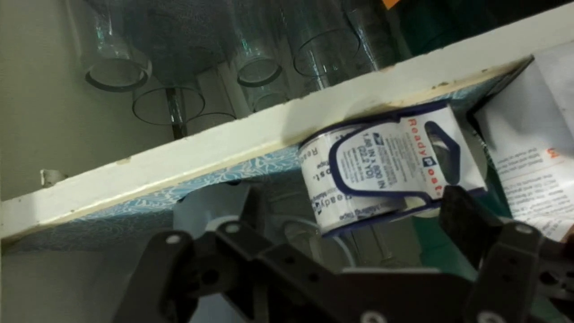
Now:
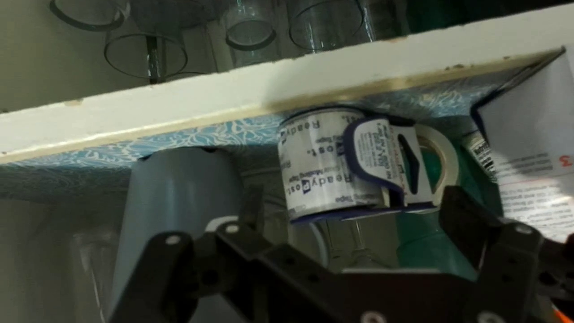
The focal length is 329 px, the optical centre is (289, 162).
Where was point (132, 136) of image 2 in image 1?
[174, 182]
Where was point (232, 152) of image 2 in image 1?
[256, 183]
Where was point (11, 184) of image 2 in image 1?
[75, 236]
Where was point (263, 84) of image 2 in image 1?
[277, 123]
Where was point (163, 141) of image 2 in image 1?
[199, 182]
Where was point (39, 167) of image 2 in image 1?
[98, 218]
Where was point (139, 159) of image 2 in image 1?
[178, 200]
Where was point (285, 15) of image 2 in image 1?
[287, 49]
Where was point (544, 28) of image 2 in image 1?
[513, 41]
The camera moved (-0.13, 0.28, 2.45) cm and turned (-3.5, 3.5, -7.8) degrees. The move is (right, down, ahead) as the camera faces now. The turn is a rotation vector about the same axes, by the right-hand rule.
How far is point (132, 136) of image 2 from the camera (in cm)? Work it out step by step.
In image 1: (174, 182)
Lens distortion: small
Corrected for the turn = (174, 182) rotated by (3.5, -3.5, 7.8) degrees = (151, 145)
Parallax in x = 151 − 132 = 19 px
Pixels from centre = 151 − 289 = -138 px
Depth = (focal length × move right − pixels from centre × move ahead) / parallax = (329 × (-0.13) − (-138) × 2.45) / 19 = (-42.77 − (-338.1)) / 19 = 295.33 / 19 = 15.5 cm
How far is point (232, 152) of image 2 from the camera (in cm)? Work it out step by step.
In image 1: (256, 183)
Lens distortion: small
Corrected for the turn = (256, 183) rotated by (3.5, -3.5, 7.8) degrees = (234, 157)
Parallax in y = 157 − 152 = 5 px, too small to triangulate
Depth by eye ≈ 20.6 cm
